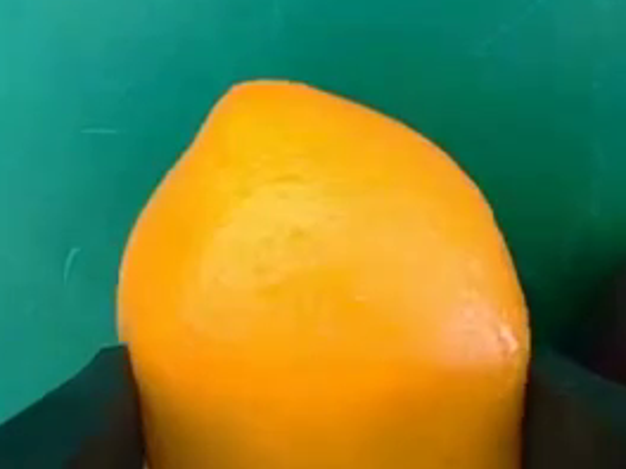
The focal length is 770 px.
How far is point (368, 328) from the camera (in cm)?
8.7
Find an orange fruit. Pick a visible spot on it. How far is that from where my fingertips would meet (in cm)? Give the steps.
Where the fingertips would meet: at (329, 397), depth: about 11.0 cm
Orange fruit: at (323, 302), depth: about 8.7 cm
Ahead = object depth - fingertip depth = 8.7 - 11.0 = -2.3 cm
Right of the fingertips: about -0.3 cm
Down from the fingertips: about -1.5 cm
Distance = sqrt(ahead^2 + right^2 + down^2) = sqrt((-2.3)^2 + (-0.3)^2 + (-1.5)^2) = 2.8 cm
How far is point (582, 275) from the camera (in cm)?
13.3
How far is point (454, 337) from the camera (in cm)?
8.8
